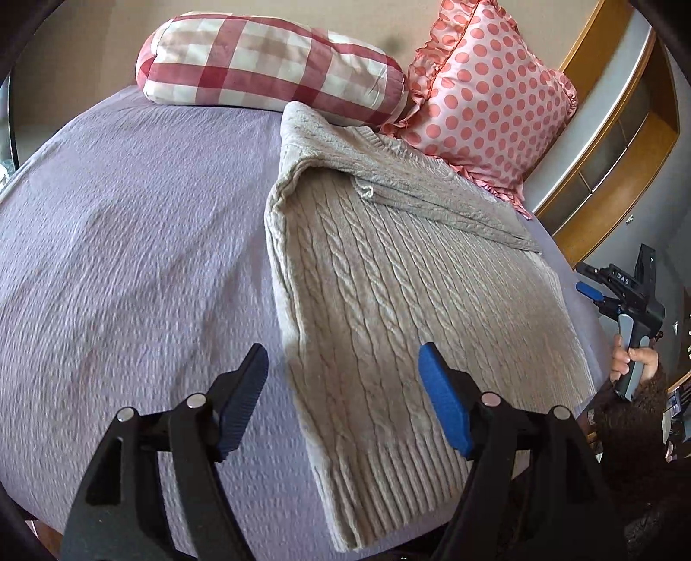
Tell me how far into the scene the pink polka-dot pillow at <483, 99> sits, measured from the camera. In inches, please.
14.0 inches.
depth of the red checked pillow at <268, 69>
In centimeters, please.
24.7 centimeters.
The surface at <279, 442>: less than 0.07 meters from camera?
No.
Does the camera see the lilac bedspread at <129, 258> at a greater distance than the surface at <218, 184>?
No.
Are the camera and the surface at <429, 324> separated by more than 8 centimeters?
Yes.
